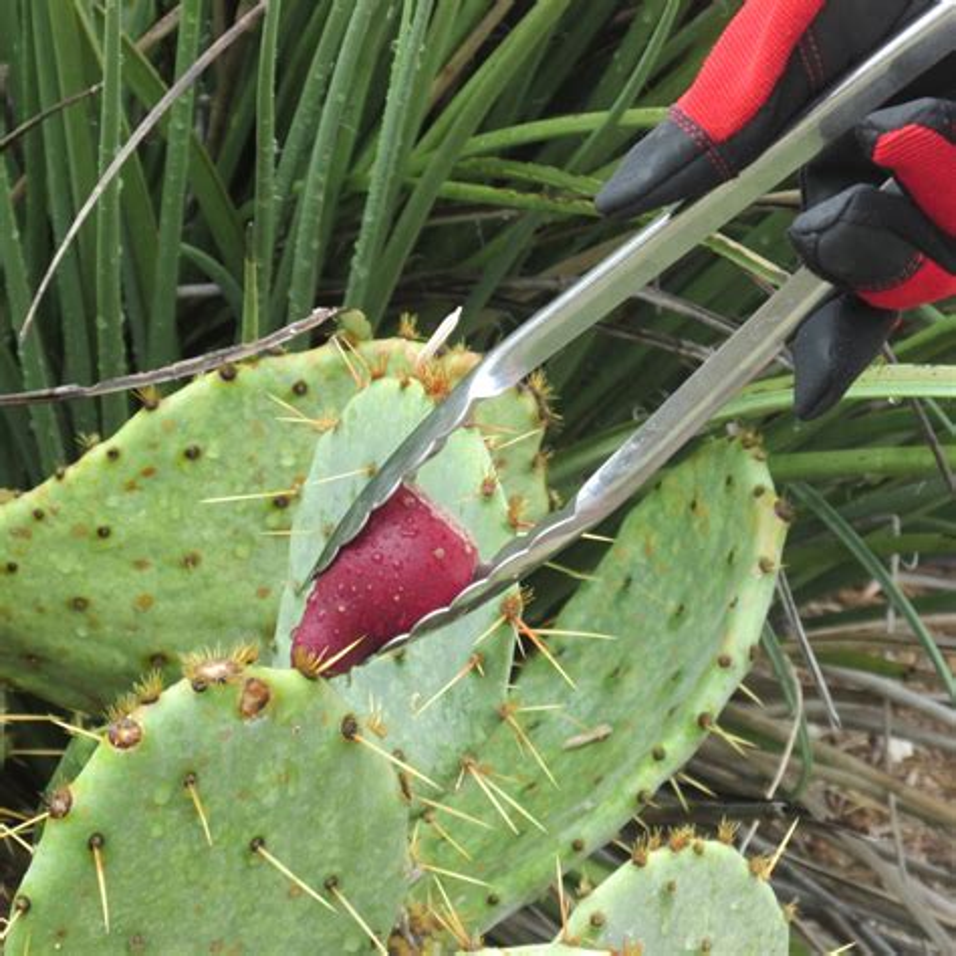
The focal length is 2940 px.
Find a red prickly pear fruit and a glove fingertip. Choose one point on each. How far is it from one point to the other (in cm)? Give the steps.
Red prickly pear fruit: at (384, 581), depth ≈ 87.9 cm
Glove fingertip: at (656, 174), depth ≈ 81.0 cm
Offset across the image ≈ 13.8 cm
Depth offset = 87.9 - 81.0 = 6.9 cm
Distance = √(offset across the image² + depth offset²) = √(13.8² + 6.9²) = 15.4 cm
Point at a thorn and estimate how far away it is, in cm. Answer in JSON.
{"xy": [99, 874], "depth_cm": 78.6}
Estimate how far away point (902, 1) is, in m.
0.83
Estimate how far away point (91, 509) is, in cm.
95.0
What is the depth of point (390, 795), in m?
0.82
